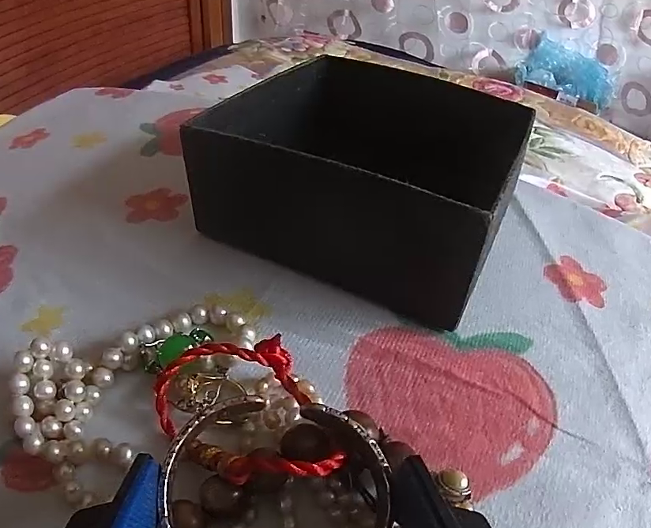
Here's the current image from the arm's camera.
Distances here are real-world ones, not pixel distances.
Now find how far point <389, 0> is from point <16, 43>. 1.547 metres
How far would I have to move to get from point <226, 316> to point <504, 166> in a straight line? 0.167 metres
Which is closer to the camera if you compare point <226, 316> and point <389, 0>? point <226, 316>
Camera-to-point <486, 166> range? 0.254 metres
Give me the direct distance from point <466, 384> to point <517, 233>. 0.108 metres
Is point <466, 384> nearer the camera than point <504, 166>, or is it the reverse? point <466, 384>
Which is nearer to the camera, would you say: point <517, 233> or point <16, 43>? point <517, 233>
